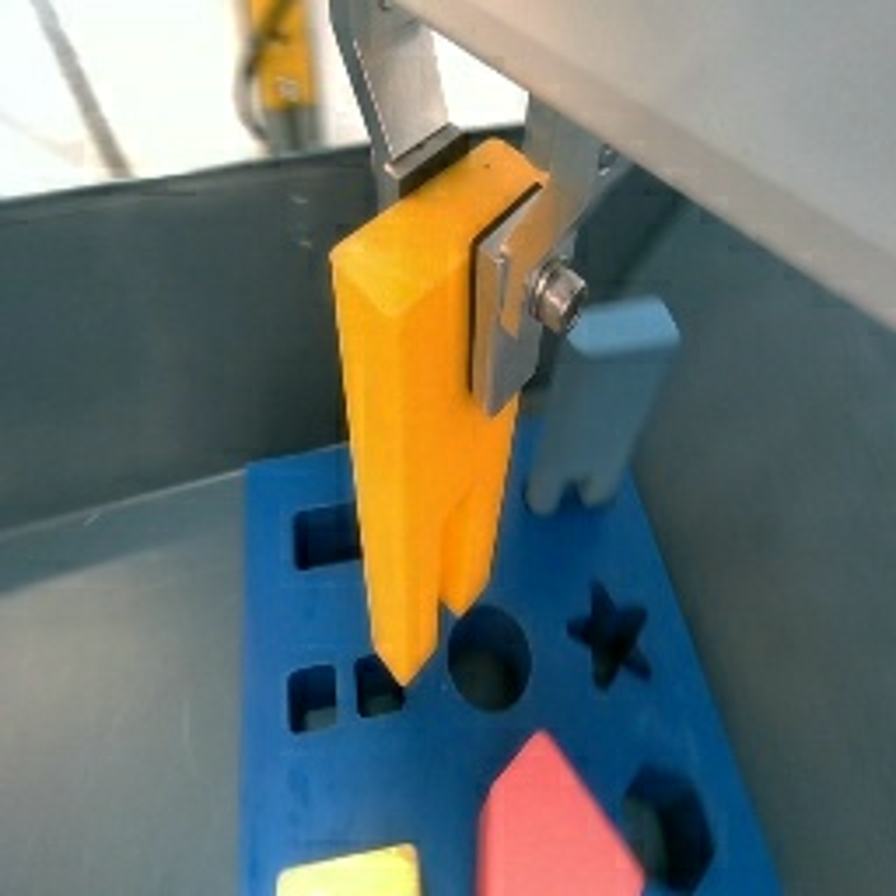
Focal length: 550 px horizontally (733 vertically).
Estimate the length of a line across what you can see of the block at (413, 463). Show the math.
Actual span: about 15.3 cm
Edges: (394, 673), (439, 178)
Span in the image = sqrt((439 - 394)^2 + (673 - 178)^2) = 497 px
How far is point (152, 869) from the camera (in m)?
0.27
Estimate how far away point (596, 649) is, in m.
0.29
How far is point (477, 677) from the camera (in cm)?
31.4
